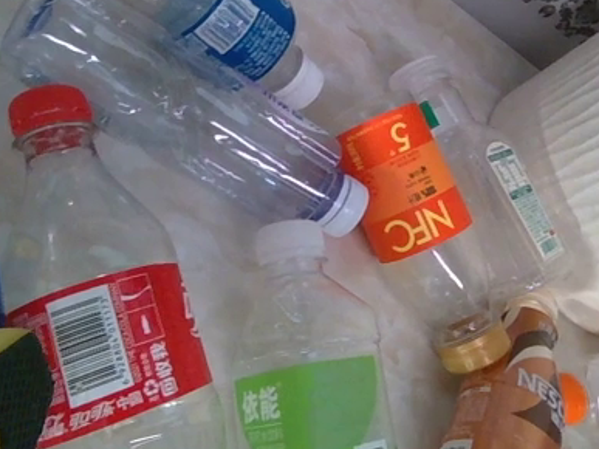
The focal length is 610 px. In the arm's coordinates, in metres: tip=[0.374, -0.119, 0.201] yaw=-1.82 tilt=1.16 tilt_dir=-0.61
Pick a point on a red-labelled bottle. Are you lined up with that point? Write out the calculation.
Red-labelled bottle: at (112, 347)
Going straight down, the gripper lands at: (58, 445)
Gap right in the image ≈ 0.006 m
Gap up in the image ≈ 0.028 m
Image right, in the arm's axes = (cos(yaw), sin(yaw)) = (cos(-1.82), sin(-1.82)) = (-0.247, -0.969)
Image up, in the arm's axes = (-sin(yaw), cos(yaw)) = (0.969, -0.247)
Move = gap right × image right + gap up × image up = 0.006 × (-0.247, -0.969) + 0.028 × (0.969, -0.247) = (0.026, -0.013) m
New position = tip + move = (0.374, -0.119) + (0.026, -0.013) = (0.400, -0.132) m
Length of the move = √(0.026² + (-0.013)²) = 0.029 m
Lined up (within 0.02 m)? 0.029 ≥ 0.02, so no
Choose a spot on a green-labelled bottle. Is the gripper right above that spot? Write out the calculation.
Green-labelled bottle: at (313, 417)
Going straight down, the gripper lands at: (58, 445)
Gap right in the image ≈ 0.090 m
Gap up in the image ≈ 0.017 m
Image right, in the arm's axes = (cos(yaw), sin(yaw)) = (cos(-1.82), sin(-1.82)) = (-0.247, -0.969)
Image up, in the arm's axes = (-sin(yaw), cos(yaw)) = (0.969, -0.247)
Move = gap right × image right + gap up × image up = 0.090 × (-0.247, -0.969) + 0.017 × (0.969, -0.247) = (-0.006, -0.091) m
New position = tip + move = (0.374, -0.119) + (-0.006, -0.091) = (0.368, -0.210) m
Length of the move = √((-0.006)² + (-0.091)²) = 0.091 m
Lined up (within 0.02 m)? 0.091 ≥ 0.02, so no
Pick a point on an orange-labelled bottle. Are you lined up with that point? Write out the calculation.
Orange-labelled bottle: at (406, 185)
Going straight down, the gripper lands at: (58, 445)
Gap right in the image ≈ 0.144 m
Gap up in the image ≈ 0.137 m
Image right, in the arm's axes = (cos(yaw), sin(yaw)) = (cos(-1.82), sin(-1.82)) = (-0.247, -0.969)
Image up, in the arm's axes = (-sin(yaw), cos(yaw)) = (0.969, -0.247)
Move = gap right × image right + gap up × image up = 0.144 × (-0.247, -0.969) + 0.137 × (0.969, -0.247) = (0.097, -0.173) m
New position = tip + move = (0.374, -0.119) + (0.097, -0.173) = (0.471, -0.292) m
Length of the move = √(0.097² + (-0.173)²) = 0.198 m
Lined up (within 0.02 m)? 0.198 ≥ 0.02, so no
